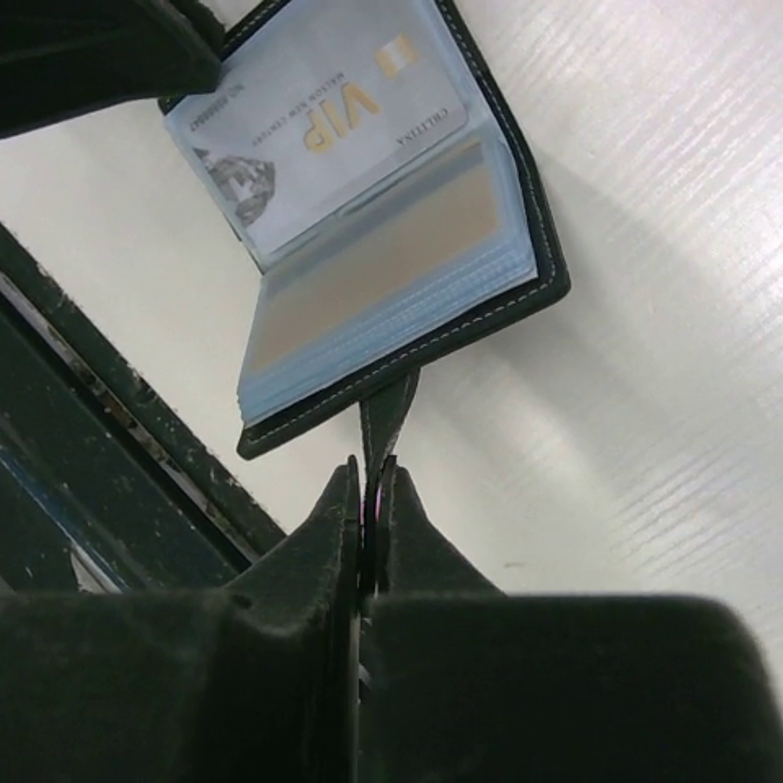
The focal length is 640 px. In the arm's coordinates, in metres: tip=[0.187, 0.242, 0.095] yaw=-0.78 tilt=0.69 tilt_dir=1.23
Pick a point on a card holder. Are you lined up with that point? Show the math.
Card holder: at (395, 252)
Going straight down, the gripper lands at: (462, 394)
Error right in the picture ~ -0.010 m
Error up in the picture ~ 0.050 m
Picture right, in the arm's axes = (cos(yaw), sin(yaw)) = (cos(-0.78), sin(-0.78)) = (0.711, -0.703)
Picture up, in the arm's axes = (-sin(yaw), cos(yaw)) = (0.703, 0.711)
Move = error right * picture right + error up * picture up = -0.010 * (0.711, -0.703) + 0.050 * (0.703, 0.711) = (0.028, 0.043) m
New position = tip + move = (0.187, 0.242) + (0.028, 0.043) = (0.215, 0.285) m
Length of the move = sqrt(0.028**2 + 0.043**2) = 0.051 m
Lined up (within 0.02 m)? 0.051 >= 0.02, so no
